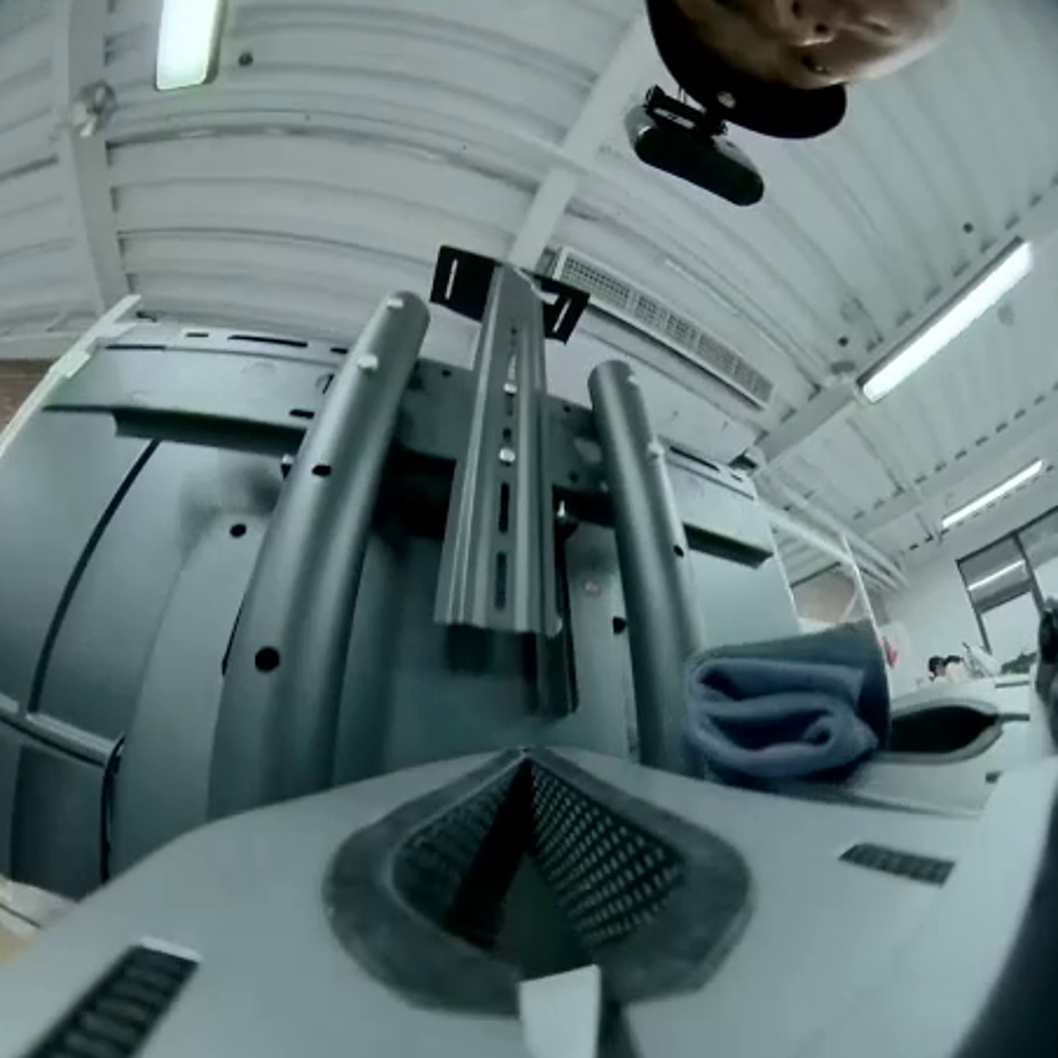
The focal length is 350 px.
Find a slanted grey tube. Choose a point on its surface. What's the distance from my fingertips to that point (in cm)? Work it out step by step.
Where the fingertips would meet: pixel (543, 736), depth ≈ 11.0 cm
Slanted grey tube: pixel (665, 630), depth ≈ 20.1 cm
Ahead = object depth - fingertip depth = 20.1 - 11.0 = 9.1 cm
Right of the fingertips ≈ 7.9 cm
Down from the fingertips ≈ -2.0 cm
Total distance = sqrt(ahead^2 + right^2 + down^2) = sqrt(9.1^2 + 7.9^2 + (-2.0)^2) = 12.2 cm
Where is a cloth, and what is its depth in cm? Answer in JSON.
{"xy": [794, 705], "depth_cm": 9.0}
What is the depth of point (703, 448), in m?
1.739
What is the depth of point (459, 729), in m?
0.215
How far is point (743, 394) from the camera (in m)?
1.446
